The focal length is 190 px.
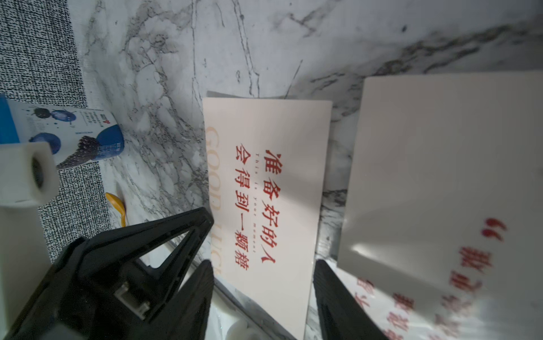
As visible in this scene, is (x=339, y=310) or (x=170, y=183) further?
(x=170, y=183)

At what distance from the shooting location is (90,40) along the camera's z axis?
0.276 metres

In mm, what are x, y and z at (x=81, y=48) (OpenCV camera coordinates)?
(-305, -181, 315)

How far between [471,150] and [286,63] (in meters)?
0.080

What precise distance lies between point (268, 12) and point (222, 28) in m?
0.036

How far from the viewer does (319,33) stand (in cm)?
8.5

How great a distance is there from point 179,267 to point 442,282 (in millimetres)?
154

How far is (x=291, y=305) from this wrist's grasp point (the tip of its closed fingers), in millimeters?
53

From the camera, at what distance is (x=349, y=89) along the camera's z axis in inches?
3.23

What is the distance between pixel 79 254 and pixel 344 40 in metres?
0.176

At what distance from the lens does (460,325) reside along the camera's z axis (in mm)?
73

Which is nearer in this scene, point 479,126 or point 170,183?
point 479,126

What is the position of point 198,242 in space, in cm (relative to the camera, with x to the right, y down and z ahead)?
(-5.4, 5.9, 15.5)

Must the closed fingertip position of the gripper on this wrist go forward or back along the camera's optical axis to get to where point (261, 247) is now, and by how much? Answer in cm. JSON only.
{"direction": "forward", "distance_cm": 4.1}

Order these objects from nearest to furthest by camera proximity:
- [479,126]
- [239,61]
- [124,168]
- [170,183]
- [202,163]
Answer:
[479,126], [239,61], [202,163], [170,183], [124,168]

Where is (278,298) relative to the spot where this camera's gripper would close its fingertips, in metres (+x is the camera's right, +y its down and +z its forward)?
(0.010, 0.038, 0.039)

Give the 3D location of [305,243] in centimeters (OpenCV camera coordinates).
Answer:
(2.4, 4.3, 11.1)

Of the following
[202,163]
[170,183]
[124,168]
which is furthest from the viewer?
[124,168]

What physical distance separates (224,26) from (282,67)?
0.051 metres

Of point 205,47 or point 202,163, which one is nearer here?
point 205,47

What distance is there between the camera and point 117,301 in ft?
0.351

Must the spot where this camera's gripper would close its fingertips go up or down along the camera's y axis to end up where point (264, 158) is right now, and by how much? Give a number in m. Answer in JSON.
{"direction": "up", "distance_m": 0.055}

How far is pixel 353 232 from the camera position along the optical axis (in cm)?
9.2

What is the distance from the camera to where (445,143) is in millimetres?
67

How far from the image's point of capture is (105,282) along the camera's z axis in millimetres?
109

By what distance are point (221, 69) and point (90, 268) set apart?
134 mm

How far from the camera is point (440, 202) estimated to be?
7.0 centimetres
